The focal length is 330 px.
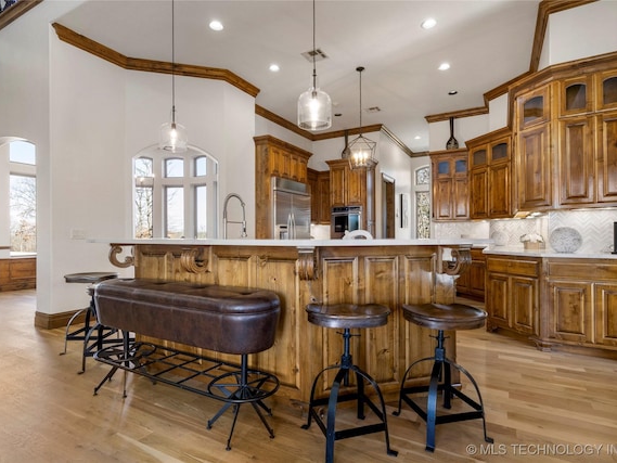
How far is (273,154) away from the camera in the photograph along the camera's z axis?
222 inches

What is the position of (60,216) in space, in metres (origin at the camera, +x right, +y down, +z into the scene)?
(-2.96, -0.18, 4.08)

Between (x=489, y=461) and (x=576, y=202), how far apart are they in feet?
9.23

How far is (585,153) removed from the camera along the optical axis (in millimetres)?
3217

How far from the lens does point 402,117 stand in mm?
6795

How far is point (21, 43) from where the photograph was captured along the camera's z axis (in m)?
4.41

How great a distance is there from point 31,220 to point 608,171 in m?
9.80

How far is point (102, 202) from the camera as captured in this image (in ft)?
14.8

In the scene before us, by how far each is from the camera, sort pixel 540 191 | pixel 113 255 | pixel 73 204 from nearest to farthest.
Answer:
1. pixel 113 255
2. pixel 540 191
3. pixel 73 204

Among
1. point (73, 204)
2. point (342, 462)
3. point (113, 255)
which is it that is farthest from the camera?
point (73, 204)

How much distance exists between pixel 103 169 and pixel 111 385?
3.07 meters

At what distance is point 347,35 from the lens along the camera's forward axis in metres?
4.04

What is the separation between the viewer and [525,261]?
3364 mm

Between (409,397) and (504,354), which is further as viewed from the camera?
(504,354)

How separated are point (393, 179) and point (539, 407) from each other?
20.7 feet

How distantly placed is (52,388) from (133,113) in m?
3.68

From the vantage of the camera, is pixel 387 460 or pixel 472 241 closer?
pixel 387 460

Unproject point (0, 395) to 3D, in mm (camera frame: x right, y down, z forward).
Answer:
(-2137, 1138, 2388)

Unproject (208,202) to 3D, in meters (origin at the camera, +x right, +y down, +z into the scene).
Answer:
(-2.18, -0.64, 7.40)

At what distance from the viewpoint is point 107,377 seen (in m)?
2.47

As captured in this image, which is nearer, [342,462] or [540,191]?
[342,462]

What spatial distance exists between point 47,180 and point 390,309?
4.20m

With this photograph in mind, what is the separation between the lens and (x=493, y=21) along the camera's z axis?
12.2 feet
